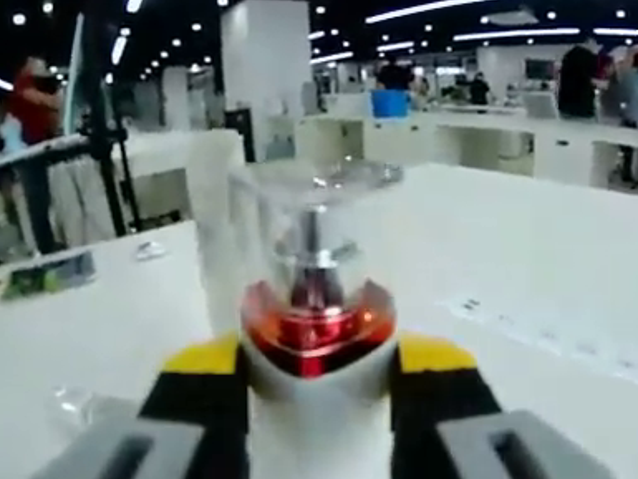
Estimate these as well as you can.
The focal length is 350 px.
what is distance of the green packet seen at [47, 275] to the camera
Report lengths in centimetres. about 38.8 cm
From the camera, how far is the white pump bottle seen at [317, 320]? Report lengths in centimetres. about 8.4 cm
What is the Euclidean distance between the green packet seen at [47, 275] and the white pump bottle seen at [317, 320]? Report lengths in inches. about 19.6 in
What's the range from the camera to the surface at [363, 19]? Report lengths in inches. about 183.4 in
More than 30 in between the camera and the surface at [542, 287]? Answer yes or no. no
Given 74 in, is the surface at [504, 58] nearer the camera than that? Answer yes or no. no
